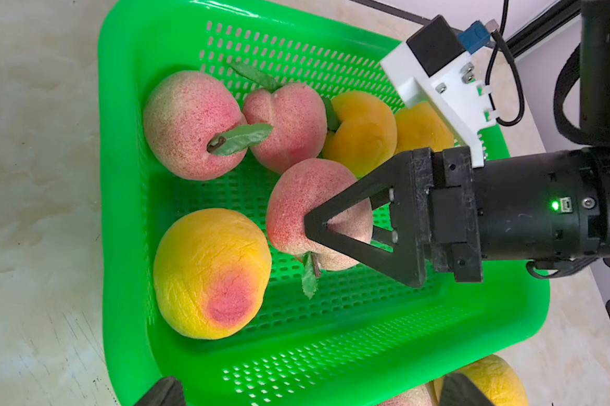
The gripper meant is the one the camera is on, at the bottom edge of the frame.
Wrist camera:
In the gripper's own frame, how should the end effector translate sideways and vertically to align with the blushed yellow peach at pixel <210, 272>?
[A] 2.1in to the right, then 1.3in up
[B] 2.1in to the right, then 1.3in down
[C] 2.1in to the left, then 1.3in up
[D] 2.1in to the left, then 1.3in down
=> D
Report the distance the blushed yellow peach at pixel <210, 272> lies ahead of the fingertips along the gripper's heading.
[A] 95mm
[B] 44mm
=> A
